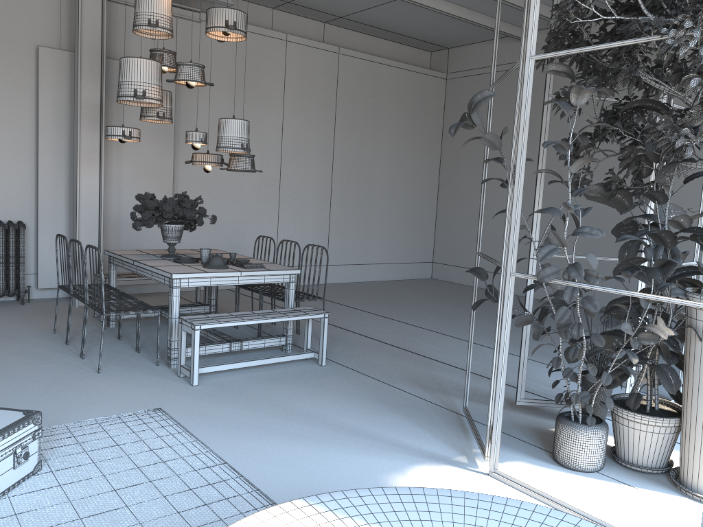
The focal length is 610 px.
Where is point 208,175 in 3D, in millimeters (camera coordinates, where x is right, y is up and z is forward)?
(-2047, 1261, 8705)

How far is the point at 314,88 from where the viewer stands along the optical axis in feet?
31.5

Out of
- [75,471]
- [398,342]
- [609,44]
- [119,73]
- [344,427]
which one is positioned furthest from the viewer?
[398,342]

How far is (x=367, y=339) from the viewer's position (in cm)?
644

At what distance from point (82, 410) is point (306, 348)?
2.05m

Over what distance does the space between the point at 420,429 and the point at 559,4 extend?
2639 mm

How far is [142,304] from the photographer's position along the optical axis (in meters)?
5.20

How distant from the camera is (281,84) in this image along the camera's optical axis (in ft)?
30.3

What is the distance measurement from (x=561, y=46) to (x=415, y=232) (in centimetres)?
750

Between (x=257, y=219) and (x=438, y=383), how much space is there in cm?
506

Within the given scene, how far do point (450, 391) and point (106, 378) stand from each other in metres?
2.66

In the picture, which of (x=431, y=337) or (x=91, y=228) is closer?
(x=431, y=337)

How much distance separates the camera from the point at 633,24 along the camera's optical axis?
9.94ft

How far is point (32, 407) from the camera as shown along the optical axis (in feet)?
13.0

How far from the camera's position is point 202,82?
5.44 meters

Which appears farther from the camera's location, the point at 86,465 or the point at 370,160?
the point at 370,160

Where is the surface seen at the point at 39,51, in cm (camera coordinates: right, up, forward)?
(-361, 245, 705)

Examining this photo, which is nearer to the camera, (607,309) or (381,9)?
(607,309)

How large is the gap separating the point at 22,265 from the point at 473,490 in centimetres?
601

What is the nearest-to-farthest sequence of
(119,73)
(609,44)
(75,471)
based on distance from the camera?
(609,44), (75,471), (119,73)

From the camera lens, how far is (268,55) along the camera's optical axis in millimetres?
9052

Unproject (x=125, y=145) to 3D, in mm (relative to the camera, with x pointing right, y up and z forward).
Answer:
(-2889, 1504, 7775)

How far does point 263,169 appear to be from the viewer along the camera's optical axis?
924cm
